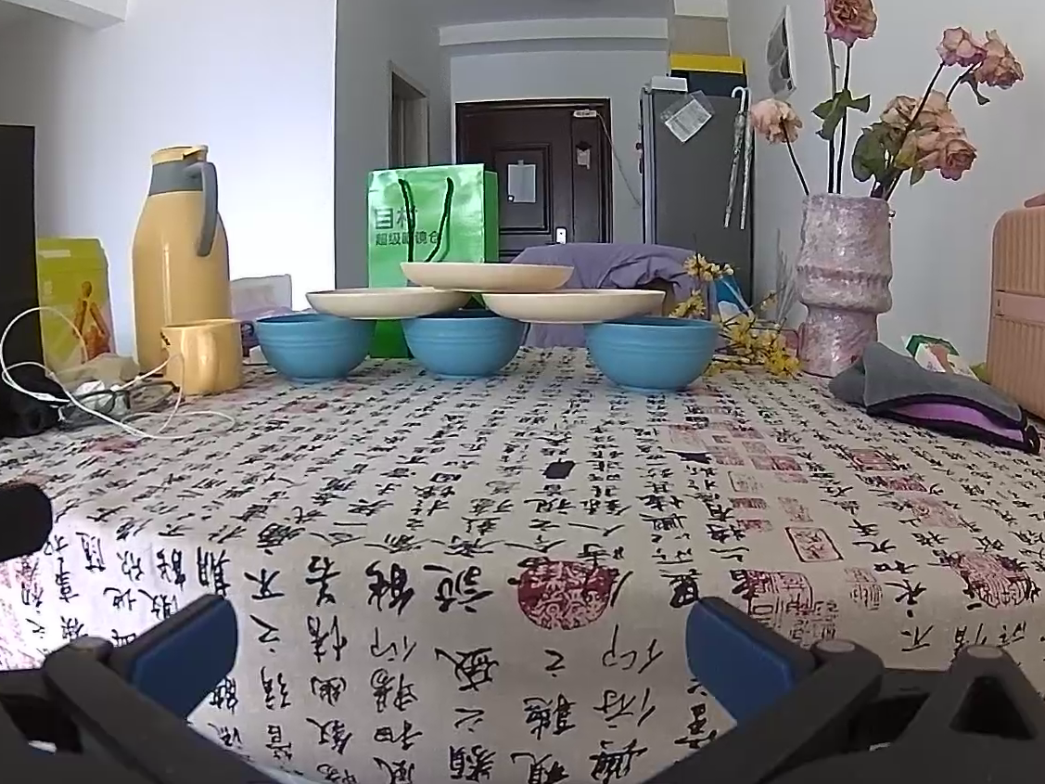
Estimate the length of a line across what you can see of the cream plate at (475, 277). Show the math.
Actual size: about 17.2 cm
Edges: (407, 277), (569, 277)
Size in pixels = 569 - 407 = 162 px
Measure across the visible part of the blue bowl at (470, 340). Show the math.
Actual size: about 12.4 cm
Edges: (409, 347), (522, 340)
Size in pixels = sqrt((522 - 409)^2 + (347 - 340)^2) = 113 px
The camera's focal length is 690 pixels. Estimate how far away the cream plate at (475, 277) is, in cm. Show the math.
Depth = focal length * actual size / size in pixels = 690 * 17.2 / 162 = 73.3 cm
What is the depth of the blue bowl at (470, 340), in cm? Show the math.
Depth = focal length * actual size / size in pixels = 690 * 12.4 / 113 = 75.7 cm
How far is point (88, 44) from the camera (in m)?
3.047
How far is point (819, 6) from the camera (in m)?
1.606
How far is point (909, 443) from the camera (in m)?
0.478
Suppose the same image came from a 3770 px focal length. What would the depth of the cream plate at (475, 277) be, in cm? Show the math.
Depth = focal length * actual size / size in pixels = 3770 * 17.2 / 162 = 400.3 cm
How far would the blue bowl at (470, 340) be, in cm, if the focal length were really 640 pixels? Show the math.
Depth = focal length * actual size / size in pixels = 640 * 12.4 / 113 = 70.2 cm
